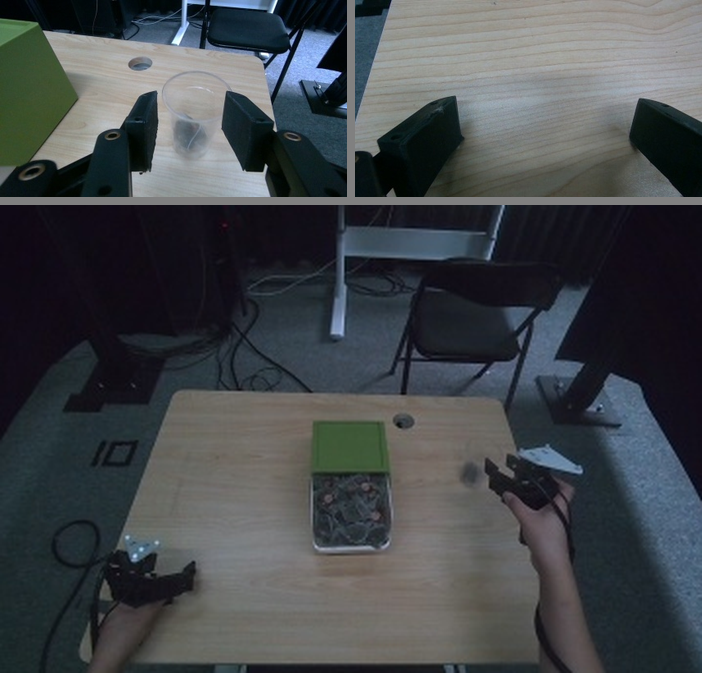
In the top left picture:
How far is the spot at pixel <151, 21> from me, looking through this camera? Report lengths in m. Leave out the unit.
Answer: 1.934
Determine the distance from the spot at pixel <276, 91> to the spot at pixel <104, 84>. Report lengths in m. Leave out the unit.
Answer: 0.879
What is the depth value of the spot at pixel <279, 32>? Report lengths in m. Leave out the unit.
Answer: 0.813
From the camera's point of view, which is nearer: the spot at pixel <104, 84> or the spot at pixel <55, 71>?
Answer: spot at pixel <55, 71>
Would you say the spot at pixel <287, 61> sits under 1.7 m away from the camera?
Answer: Yes.
